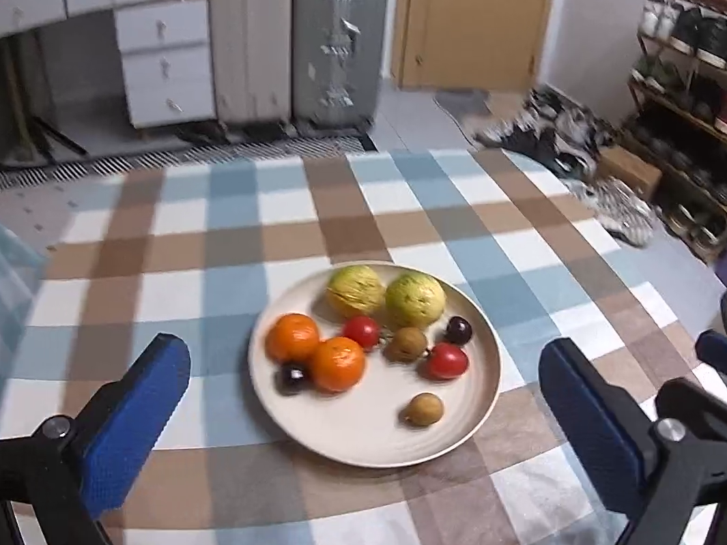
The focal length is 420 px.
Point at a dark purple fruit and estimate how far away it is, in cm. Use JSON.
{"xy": [459, 332], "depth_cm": 33.8}
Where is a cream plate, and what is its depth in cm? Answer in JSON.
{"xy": [357, 428], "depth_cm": 28.2}
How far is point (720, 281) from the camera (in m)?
1.107
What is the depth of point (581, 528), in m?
0.211
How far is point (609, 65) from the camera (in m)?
1.855
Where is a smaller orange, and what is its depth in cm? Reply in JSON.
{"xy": [292, 338], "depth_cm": 30.7}
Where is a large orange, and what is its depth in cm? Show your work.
Pixel: (338, 363)
Edges: (309, 365), (365, 365)
Size in pixels = 365 - 309 = 56 px
True size ≈ 4.1 cm
Distance from the camera = focal length · true size / size in pixels = 420 · 4.1 / 56 = 30.7 cm
